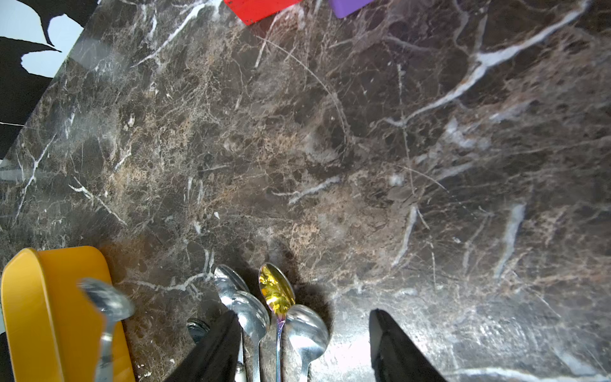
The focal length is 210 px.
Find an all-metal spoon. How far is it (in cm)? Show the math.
Position in the image: (306, 328)
Edge pixels: (291, 345), (329, 336)
Apparent size = √((329 − 291)² + (345 − 336)²) = 39 px
Actual size ≈ 3.0 cm
Depth = focal length × actual size / apparent size = 210 × 3.0 / 39 = 16.2 cm
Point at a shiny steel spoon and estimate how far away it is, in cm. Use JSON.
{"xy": [274, 285], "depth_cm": 16.8}
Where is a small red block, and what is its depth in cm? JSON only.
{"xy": [257, 13], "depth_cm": 18.1}
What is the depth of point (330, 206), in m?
0.169
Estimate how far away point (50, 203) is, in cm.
38.1
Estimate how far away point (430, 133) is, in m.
0.140
